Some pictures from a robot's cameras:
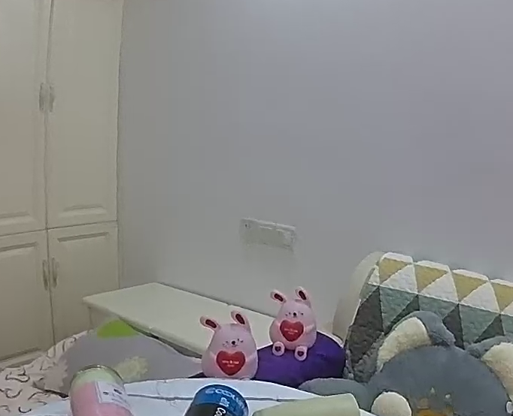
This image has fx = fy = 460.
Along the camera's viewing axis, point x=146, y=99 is 2.1 meters out.
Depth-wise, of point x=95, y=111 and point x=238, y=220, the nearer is point x=238, y=220.
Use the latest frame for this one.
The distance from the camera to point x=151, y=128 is 2.1 meters.
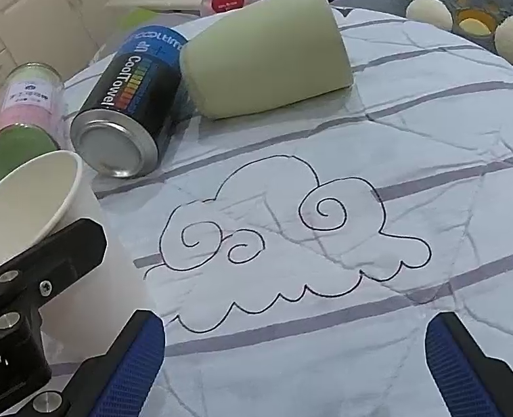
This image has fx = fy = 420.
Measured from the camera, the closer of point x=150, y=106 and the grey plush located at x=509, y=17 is point x=150, y=106.
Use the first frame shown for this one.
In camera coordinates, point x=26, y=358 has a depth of 1.9 meters.
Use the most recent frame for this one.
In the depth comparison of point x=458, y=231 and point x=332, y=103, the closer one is point x=458, y=231.
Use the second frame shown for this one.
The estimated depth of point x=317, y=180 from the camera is 0.2 meters.
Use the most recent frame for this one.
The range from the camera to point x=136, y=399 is 0.1 meters.
